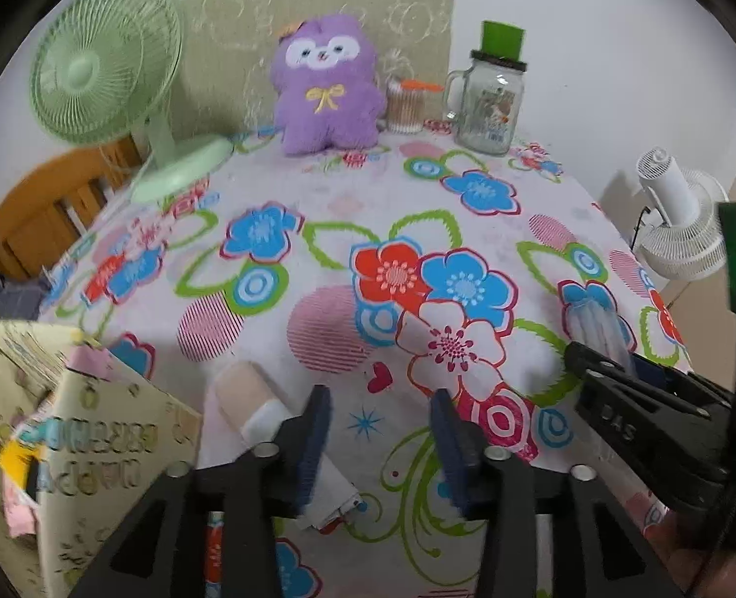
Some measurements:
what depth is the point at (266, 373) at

Approx. 16.5 cm.

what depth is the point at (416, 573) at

Approx. 9.7 cm.

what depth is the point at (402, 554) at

Approx. 10.4 cm.

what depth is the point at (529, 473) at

Approx. 5.8 cm.

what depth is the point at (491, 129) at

Approx. 31.2 cm.

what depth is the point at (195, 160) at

Approx. 32.4 cm.

